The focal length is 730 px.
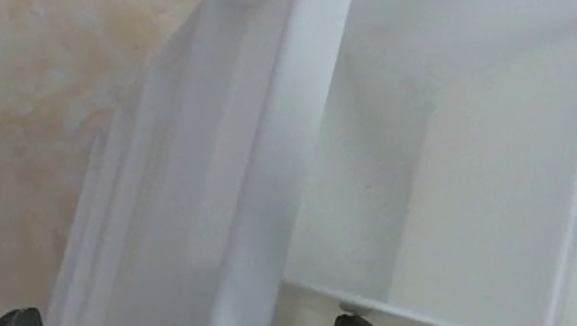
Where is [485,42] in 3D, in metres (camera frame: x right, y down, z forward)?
(0.046, -0.028, 0.188)

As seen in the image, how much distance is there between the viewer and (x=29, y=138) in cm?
34.5

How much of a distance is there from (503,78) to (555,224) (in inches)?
1.72

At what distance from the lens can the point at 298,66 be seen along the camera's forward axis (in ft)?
0.408

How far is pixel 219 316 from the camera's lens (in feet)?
0.384

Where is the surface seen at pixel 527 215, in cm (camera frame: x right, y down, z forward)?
(5.3, 1.3, 17.4)

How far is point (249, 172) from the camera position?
122mm

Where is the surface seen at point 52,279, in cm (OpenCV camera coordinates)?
(-11.5, 5.7, 34.0)

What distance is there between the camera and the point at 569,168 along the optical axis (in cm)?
16.8

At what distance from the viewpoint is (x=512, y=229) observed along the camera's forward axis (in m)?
0.177

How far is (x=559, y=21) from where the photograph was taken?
0.176 m

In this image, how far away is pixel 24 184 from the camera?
0.341 metres

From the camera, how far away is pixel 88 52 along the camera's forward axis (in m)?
0.361
